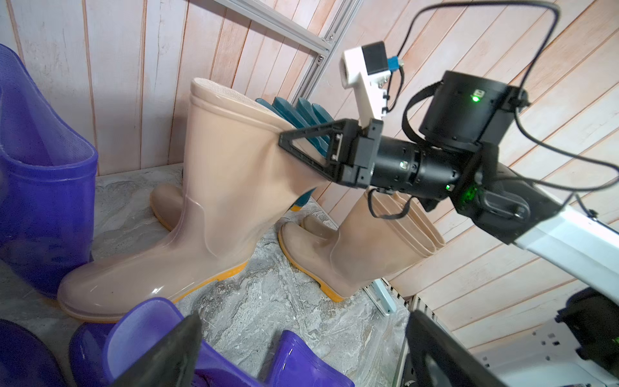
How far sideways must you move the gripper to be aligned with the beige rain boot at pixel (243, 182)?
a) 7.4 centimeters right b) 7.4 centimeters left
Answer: b
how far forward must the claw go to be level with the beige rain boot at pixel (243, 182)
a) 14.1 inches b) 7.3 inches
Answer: b
